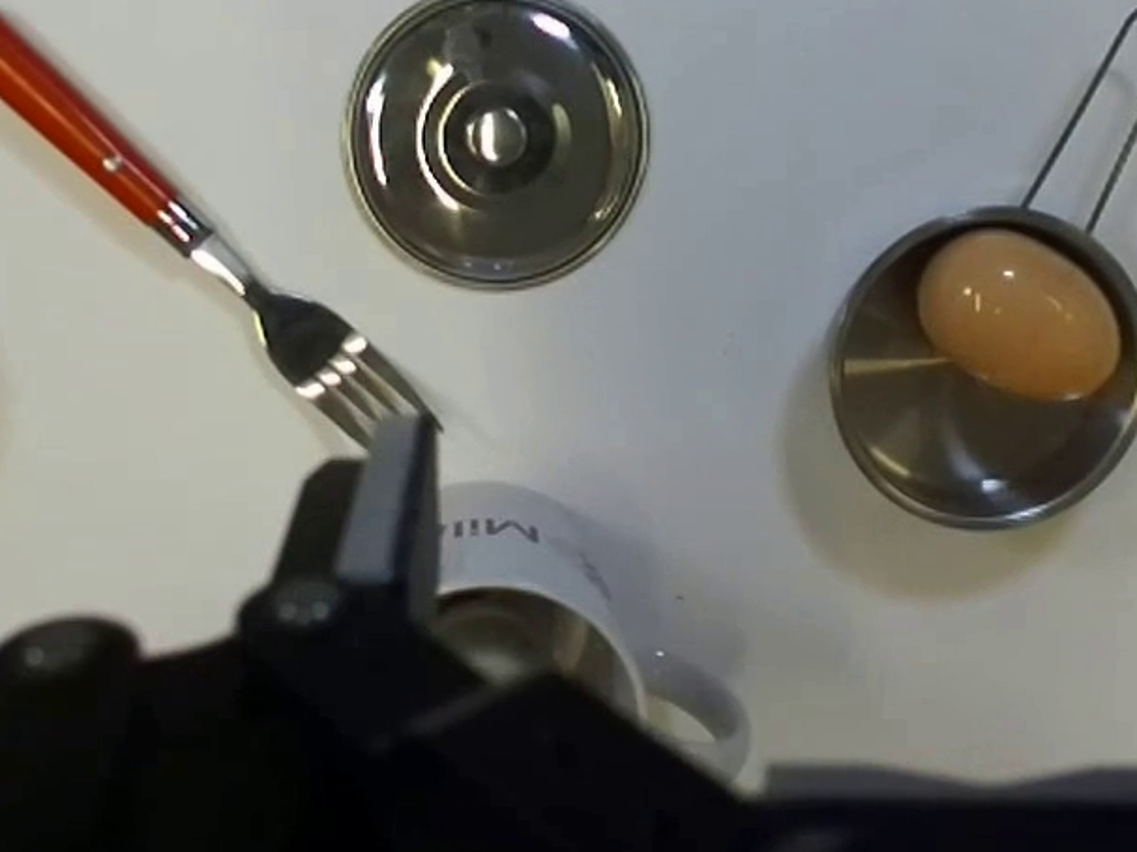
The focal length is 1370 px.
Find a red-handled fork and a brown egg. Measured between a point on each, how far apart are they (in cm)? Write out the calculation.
Red-handled fork: at (51, 111), depth ~ 40.7 cm
Brown egg: at (1021, 317), depth ~ 39.9 cm
Difference across the image ~ 29.1 cm
Depth difference = 40.7 - 39.9 = 0.8 cm
Distance = sqrt(difference across the image**2 + depth difference**2) = sqrt(29.1**2 + 0.8**2) = 29.1 cm
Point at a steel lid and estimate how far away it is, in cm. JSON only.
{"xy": [495, 135], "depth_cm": 41.7}
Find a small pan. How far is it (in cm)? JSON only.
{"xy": [978, 467], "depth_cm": 42.4}
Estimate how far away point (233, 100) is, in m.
0.416
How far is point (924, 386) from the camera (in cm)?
42.9
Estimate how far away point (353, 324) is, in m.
0.425
